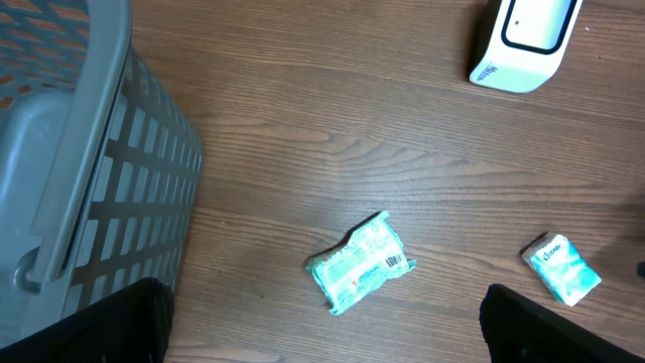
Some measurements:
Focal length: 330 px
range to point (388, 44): 17 in
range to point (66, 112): 15 in
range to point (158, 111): 9 in
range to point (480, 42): 17 in
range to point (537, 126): 17 in
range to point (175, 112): 11 in
